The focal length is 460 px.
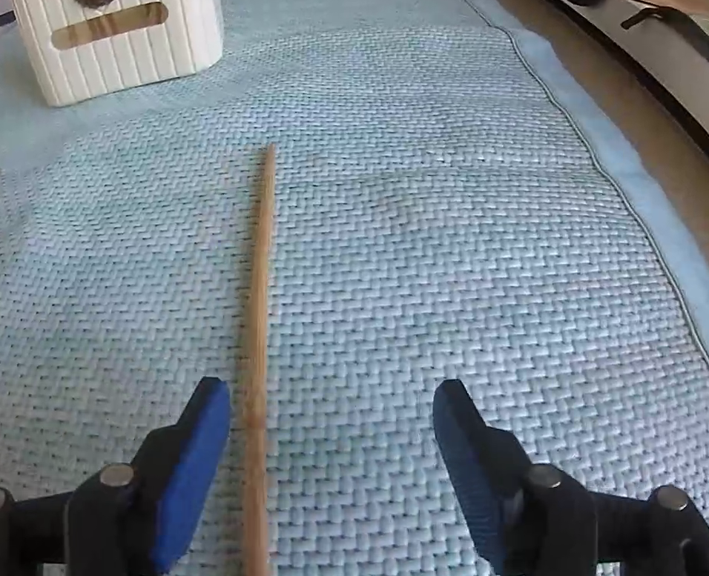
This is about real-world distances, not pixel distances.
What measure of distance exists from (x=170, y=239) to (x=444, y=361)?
13.4 centimetres

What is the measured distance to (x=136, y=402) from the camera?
0.15m

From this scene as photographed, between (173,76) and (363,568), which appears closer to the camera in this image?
(363,568)

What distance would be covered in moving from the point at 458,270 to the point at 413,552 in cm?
11.4

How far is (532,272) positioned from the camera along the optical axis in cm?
18.9

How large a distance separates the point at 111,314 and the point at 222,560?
11.2cm

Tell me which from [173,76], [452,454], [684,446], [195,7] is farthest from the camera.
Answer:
[173,76]

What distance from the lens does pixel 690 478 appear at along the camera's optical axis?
0.13 meters

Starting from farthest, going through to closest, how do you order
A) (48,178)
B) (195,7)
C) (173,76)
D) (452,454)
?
(173,76)
(195,7)
(48,178)
(452,454)

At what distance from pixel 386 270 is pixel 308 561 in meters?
0.12

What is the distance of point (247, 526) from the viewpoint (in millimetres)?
125

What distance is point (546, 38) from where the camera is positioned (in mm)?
366

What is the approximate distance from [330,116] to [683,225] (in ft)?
0.73

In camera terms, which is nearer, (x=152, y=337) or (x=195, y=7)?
(x=152, y=337)

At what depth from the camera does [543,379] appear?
0.16 meters

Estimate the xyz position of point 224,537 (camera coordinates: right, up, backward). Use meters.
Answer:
(-0.039, -0.078, -0.122)

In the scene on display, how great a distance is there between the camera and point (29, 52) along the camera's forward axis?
0.819ft

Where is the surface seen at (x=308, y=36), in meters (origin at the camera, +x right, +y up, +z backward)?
(-0.037, 0.213, -0.343)

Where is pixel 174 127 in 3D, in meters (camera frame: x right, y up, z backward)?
(-0.112, 0.101, -0.257)

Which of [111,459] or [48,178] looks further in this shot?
[48,178]

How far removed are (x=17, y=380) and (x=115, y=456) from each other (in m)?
0.06

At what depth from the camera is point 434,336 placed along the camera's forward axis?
0.17 m

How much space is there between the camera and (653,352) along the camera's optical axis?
162mm
